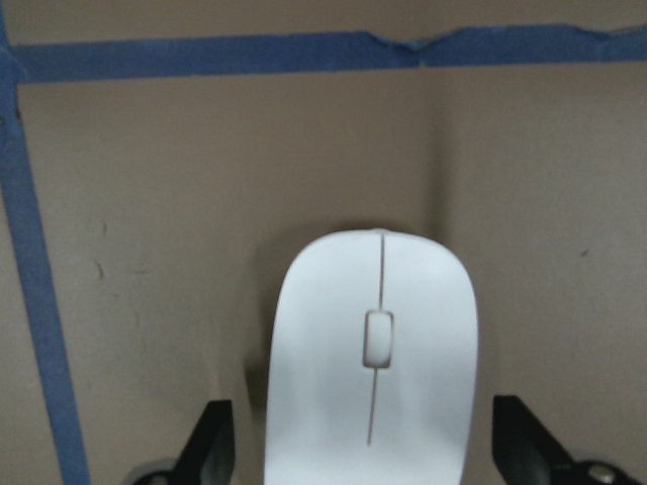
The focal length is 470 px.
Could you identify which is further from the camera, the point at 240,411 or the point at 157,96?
the point at 240,411

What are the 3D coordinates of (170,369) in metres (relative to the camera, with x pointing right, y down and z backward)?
(-0.050, 0.041, -0.152)

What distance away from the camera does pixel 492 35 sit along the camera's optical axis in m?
0.127

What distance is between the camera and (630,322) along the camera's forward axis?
148 mm

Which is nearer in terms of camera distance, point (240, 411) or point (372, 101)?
point (372, 101)

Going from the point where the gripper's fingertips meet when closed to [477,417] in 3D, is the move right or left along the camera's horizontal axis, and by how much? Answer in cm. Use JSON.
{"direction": "right", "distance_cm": 3.9}

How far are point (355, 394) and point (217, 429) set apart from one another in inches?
1.62

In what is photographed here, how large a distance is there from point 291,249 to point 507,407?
0.267 ft

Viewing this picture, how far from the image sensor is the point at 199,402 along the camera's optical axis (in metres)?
0.156

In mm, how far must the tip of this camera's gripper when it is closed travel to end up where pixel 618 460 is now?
92

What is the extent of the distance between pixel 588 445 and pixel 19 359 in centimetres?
19.2

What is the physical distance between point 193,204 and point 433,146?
0.072m

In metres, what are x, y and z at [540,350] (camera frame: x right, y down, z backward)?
(0.069, 0.035, -0.151)

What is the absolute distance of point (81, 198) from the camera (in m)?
0.138

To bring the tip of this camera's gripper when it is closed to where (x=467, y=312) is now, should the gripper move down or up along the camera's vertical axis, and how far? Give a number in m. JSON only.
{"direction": "up", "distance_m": 0.038}

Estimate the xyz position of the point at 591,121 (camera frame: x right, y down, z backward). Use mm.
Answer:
(75, -34, -133)

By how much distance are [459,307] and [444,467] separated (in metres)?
0.049

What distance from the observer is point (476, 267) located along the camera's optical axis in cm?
14.4

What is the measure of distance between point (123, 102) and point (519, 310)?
0.133 metres

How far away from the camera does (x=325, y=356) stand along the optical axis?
0.424ft

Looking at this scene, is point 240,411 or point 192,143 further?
point 240,411

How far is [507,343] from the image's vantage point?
0.150m

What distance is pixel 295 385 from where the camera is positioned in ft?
0.429

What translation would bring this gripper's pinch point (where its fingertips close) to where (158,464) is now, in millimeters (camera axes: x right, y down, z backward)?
(-69, 19, -2)

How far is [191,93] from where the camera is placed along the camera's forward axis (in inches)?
5.14
